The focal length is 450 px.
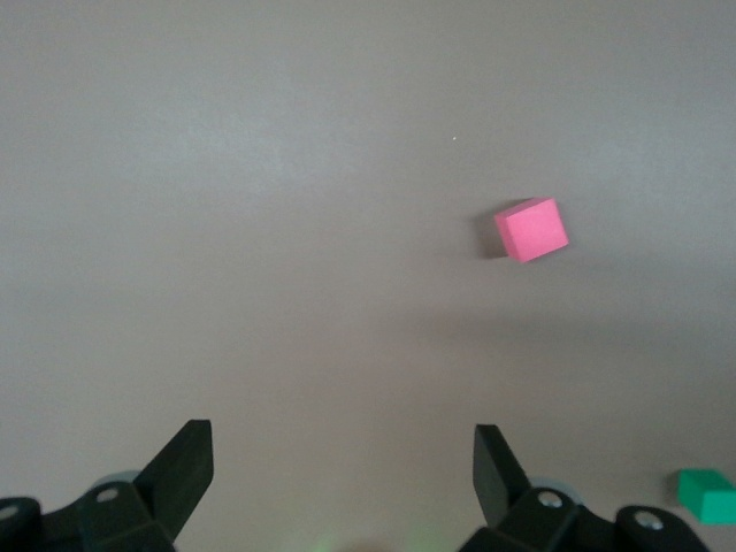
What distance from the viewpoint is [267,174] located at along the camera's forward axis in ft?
1.92

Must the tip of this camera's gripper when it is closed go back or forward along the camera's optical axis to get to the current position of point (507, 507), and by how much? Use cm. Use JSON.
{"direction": "back", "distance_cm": 4.8}

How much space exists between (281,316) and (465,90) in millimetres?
383

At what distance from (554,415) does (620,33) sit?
503 millimetres

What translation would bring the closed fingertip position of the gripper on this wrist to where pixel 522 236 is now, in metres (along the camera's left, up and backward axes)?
(-0.191, 0.116, -0.368)

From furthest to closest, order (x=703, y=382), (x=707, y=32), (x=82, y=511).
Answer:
(x=703, y=382) > (x=707, y=32) > (x=82, y=511)

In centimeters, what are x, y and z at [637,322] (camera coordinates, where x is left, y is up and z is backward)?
(-36.2, -5.7, -60.3)

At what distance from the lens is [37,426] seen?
2.197ft

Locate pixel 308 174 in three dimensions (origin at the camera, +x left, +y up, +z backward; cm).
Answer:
(8.2, 13.9, -58.2)

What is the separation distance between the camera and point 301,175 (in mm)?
582

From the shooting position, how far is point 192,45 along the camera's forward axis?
557 mm

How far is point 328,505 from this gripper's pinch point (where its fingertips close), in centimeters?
58.5

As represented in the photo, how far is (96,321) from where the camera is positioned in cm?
63.4

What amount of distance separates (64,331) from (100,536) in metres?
0.67

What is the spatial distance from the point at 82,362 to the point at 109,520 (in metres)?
0.67

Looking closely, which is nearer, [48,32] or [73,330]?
[48,32]

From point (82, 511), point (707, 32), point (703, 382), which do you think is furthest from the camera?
point (703, 382)

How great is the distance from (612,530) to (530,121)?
1.786ft

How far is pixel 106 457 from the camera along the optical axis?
2.216 ft

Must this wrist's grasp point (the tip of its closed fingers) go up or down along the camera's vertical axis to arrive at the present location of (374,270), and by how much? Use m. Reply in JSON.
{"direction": "up", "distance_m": 0.076}

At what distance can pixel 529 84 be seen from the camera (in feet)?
1.80

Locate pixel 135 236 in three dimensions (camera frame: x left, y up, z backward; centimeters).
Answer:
(32.4, 6.1, -60.7)

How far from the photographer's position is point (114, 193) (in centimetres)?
59.7

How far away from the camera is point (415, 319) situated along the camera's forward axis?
0.61m

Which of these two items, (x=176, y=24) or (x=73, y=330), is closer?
(x=176, y=24)

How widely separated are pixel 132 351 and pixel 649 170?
2.441 feet
